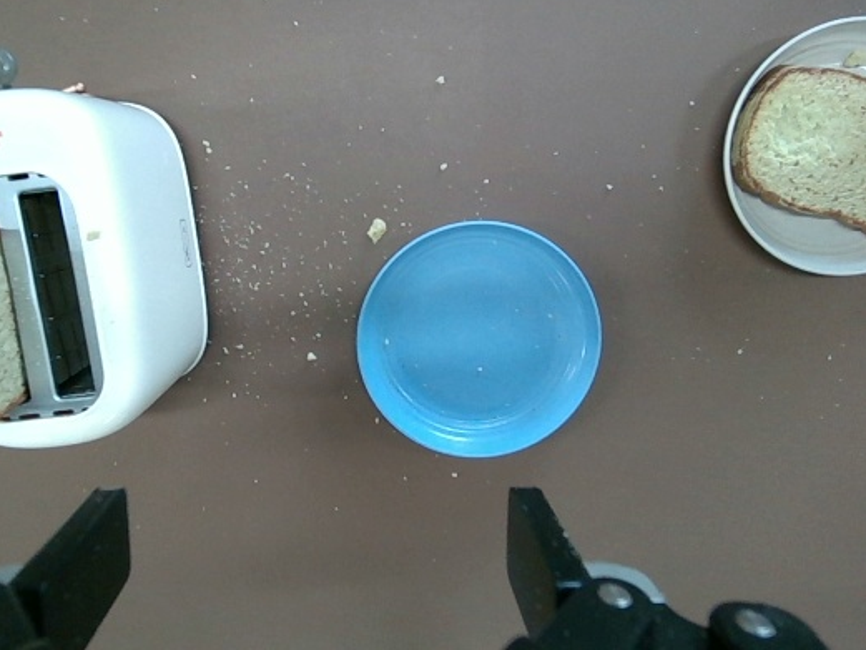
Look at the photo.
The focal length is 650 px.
### Sorting the image centre and the toaster by x descending, which comes first, the object or the centre?
the centre

### Fill the blank with left or right so the sentence is incorrect for the camera view: 'The gripper is not to the ___ of the toaster.'
right

